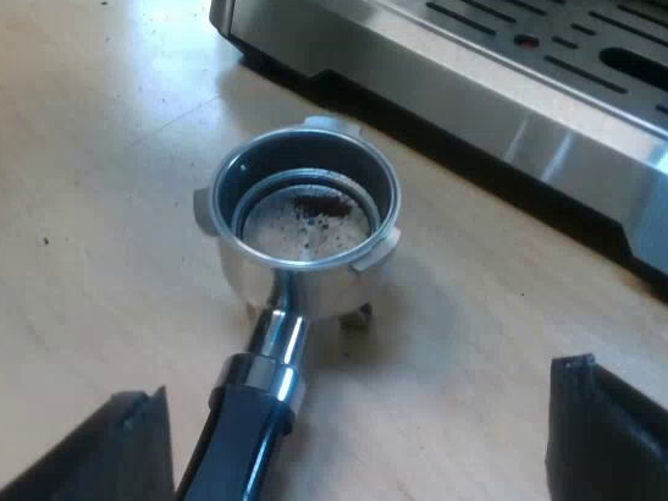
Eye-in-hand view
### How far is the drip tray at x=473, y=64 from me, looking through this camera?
12.1 in

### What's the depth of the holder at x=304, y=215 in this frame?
9.8 in

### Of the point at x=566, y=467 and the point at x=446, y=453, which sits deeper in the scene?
the point at x=446, y=453

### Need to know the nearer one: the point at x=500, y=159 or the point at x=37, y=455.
the point at x=37, y=455

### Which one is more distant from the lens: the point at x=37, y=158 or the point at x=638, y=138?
the point at x=37, y=158

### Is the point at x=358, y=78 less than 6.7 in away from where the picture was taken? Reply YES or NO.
NO

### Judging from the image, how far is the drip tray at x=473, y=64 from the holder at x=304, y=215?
4.3 in

